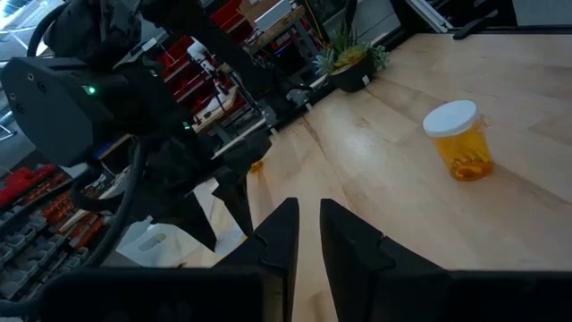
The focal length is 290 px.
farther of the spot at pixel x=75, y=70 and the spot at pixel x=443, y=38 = The spot at pixel x=443, y=38.
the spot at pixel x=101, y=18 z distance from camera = 23.4 cm.
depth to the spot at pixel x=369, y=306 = 6.2 cm.
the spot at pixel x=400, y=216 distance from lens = 29.5 cm.
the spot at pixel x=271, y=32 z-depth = 204.3 cm.
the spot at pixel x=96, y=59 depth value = 23.1 cm.
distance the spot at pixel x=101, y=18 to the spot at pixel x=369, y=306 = 28.4 cm.
